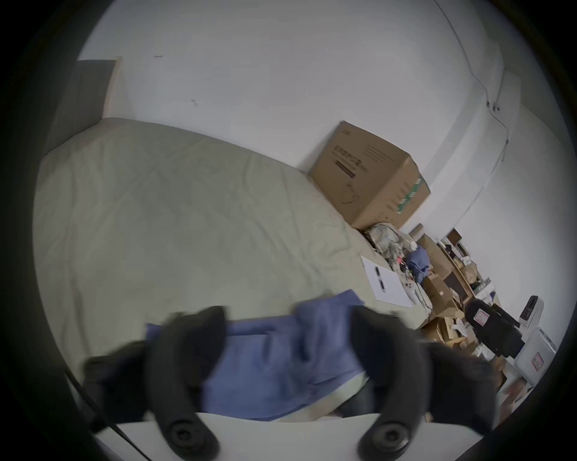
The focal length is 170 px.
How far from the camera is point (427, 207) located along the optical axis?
76.48 inches

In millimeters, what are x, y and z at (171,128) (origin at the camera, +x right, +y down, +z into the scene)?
(-628, -553, 672)

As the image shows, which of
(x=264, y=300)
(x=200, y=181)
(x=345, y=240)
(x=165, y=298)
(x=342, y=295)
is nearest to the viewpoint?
(x=165, y=298)

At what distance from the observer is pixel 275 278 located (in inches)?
14.07

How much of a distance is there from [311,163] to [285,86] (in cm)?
59.2

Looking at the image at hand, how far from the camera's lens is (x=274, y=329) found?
258 mm

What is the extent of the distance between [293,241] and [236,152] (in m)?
0.626

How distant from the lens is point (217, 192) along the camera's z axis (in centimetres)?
47.3

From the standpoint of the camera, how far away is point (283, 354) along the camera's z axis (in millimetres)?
226

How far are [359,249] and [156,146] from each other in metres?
0.946

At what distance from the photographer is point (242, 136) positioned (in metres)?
0.923

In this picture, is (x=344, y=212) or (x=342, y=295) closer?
(x=342, y=295)

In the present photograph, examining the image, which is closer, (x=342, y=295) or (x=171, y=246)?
(x=171, y=246)

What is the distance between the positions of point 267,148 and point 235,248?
88.7cm

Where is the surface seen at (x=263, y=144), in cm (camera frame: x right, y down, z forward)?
(-15.8, -55.8, 100.6)

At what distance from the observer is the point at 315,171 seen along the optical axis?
1205 mm

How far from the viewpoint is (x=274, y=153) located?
3.531 feet

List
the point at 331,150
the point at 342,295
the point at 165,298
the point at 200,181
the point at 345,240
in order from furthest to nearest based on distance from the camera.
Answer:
the point at 331,150 > the point at 345,240 > the point at 200,181 > the point at 342,295 > the point at 165,298

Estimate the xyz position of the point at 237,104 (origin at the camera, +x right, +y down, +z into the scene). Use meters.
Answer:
(-0.288, -0.720, 0.773)

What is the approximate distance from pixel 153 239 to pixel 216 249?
0.428 ft

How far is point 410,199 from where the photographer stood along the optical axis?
87.7cm

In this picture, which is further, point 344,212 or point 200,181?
point 344,212

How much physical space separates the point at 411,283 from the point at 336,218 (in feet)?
1.714
